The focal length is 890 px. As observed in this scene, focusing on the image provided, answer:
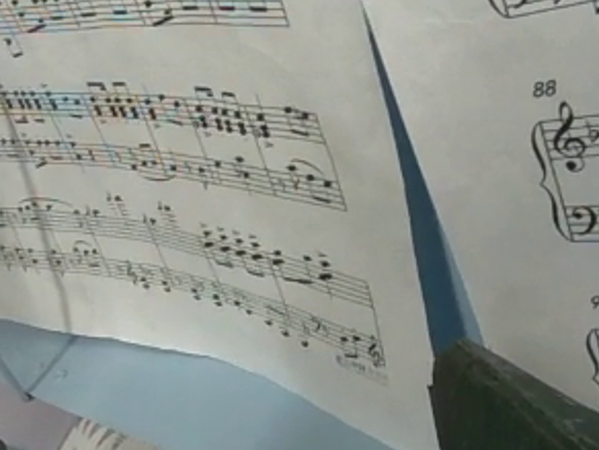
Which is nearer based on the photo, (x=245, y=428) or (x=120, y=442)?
(x=245, y=428)

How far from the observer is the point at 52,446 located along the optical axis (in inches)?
37.29

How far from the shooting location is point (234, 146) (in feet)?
0.655

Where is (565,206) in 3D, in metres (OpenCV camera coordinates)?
(0.043, -0.003, 0.151)

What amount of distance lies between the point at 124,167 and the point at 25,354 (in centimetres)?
10.6

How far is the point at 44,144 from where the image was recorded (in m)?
0.249

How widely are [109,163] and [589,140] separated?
0.134 meters

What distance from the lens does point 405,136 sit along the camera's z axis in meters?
0.166

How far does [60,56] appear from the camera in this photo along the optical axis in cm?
22.1

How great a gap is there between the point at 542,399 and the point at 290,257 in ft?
0.342

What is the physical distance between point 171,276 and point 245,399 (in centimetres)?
4.1

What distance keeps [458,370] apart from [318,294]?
77 millimetres

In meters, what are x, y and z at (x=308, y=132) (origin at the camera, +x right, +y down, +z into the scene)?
(0.001, -0.019, 0.181)

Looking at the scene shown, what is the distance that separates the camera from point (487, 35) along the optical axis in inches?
5.54

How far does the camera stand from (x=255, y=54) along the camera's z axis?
0.581ft

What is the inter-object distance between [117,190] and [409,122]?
10.9cm

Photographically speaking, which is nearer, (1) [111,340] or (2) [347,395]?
(2) [347,395]

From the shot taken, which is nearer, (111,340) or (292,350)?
(292,350)

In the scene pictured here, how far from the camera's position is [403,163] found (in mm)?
168

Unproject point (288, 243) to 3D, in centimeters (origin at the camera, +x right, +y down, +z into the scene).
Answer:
(-0.3, 0.4, 20.8)

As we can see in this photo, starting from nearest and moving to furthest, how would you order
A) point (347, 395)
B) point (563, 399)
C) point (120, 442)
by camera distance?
point (563, 399) → point (347, 395) → point (120, 442)

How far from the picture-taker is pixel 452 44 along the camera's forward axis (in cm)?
14.5

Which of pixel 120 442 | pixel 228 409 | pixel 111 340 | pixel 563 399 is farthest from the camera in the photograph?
pixel 120 442
